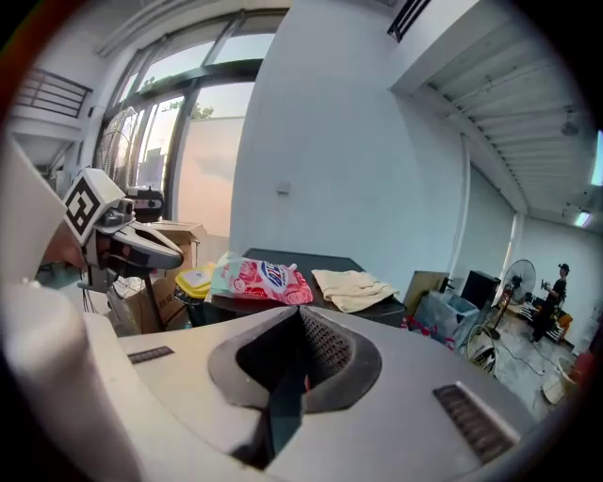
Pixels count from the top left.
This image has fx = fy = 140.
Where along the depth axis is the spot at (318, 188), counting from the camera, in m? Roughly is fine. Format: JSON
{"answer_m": 1.01}
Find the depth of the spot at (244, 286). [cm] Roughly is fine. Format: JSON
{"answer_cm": 34}
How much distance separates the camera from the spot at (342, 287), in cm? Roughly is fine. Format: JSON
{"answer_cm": 42}
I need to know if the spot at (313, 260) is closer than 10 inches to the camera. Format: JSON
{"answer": false}
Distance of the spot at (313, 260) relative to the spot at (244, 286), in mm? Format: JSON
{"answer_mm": 451}
